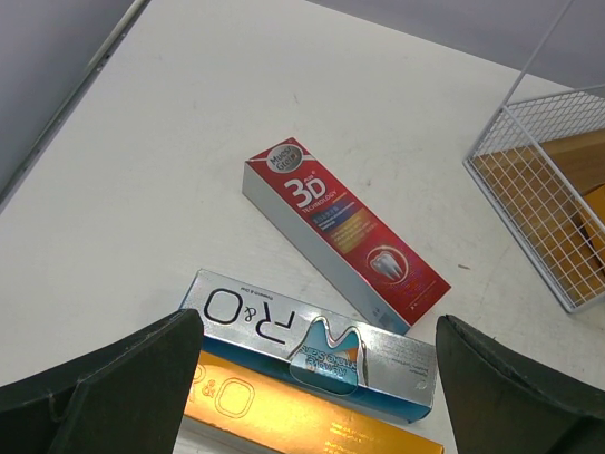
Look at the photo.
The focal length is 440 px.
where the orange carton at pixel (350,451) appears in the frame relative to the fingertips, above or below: Below.
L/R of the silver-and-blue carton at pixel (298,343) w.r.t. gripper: Left.
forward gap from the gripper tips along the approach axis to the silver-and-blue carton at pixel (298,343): 7 centimetres.
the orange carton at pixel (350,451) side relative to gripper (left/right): Right.
